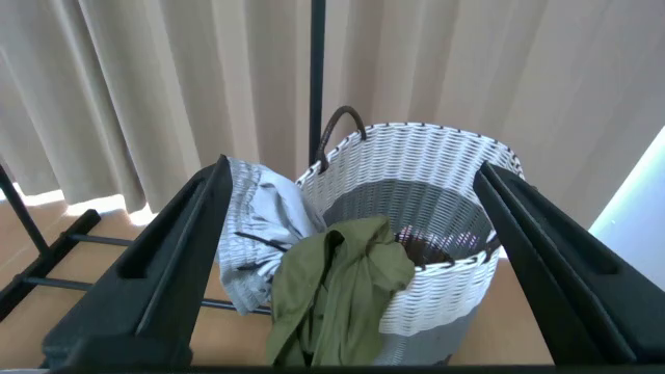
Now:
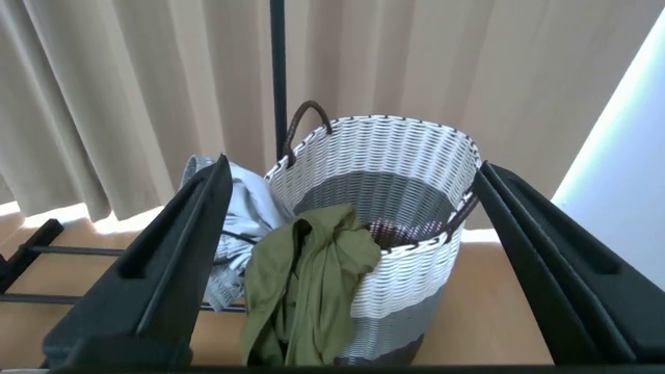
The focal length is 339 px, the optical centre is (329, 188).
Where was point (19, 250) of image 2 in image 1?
[60, 237]
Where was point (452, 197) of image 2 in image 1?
hidden
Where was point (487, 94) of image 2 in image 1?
[532, 104]
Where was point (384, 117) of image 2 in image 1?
[421, 125]
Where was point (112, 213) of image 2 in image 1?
[147, 205]
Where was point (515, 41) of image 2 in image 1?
[566, 49]
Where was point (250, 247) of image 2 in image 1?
[280, 255]
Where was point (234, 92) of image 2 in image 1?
[269, 94]
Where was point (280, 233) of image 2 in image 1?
[311, 242]
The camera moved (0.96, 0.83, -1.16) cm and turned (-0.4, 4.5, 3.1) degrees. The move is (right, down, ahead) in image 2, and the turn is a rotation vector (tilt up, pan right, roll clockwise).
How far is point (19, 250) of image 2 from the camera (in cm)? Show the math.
Same point in image 1: (60, 237)
Lens distortion: small
With the camera's turn undone = (60, 237) rotated by (0.4, -4.5, -3.1) degrees = (17, 254)
Parallax in y = 254 - 250 = 4 px, too small to triangulate
Depth ≈ 86.3 cm
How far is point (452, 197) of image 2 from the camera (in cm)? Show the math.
Same point in image 1: hidden, so can't triangulate
Depth ≈ 73.5 cm
